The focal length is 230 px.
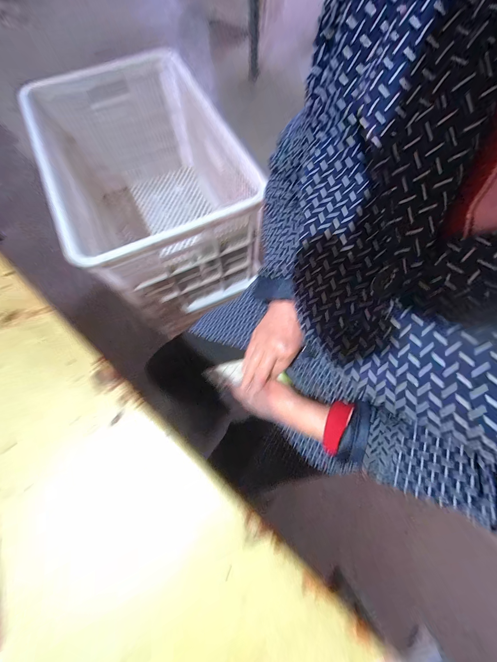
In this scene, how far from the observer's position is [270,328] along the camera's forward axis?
1.117 feet

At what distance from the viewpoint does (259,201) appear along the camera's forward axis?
18.66 inches

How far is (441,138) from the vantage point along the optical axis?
12.9 cm

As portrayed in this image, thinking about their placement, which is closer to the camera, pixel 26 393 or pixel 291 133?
pixel 26 393

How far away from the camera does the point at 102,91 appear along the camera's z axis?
26.35 inches

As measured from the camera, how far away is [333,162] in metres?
0.209

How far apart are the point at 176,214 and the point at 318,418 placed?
854 mm

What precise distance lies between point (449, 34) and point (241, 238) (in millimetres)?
474

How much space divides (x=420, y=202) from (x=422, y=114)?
4.6cm

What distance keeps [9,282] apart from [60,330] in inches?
4.07

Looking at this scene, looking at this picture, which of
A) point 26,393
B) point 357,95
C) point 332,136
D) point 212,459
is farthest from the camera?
point 212,459

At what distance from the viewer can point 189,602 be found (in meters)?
0.204

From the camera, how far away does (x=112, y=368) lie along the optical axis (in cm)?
26.4

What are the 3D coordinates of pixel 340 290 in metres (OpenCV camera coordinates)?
(0.077, -0.034, 0.192)

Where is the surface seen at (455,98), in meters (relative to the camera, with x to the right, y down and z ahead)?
(0.108, -0.121, 0.120)

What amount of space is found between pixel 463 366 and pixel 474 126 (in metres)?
0.132

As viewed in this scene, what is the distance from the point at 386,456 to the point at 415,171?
0.278 metres

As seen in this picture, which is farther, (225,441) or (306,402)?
(225,441)

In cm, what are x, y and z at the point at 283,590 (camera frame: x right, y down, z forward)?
(3.1, 23.0, 20.4)

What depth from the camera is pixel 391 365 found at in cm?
17.0

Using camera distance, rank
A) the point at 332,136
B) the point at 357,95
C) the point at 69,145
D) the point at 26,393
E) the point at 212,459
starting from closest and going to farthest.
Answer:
the point at 357,95, the point at 332,136, the point at 26,393, the point at 212,459, the point at 69,145

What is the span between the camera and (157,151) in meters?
0.828

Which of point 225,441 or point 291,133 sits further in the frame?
point 225,441
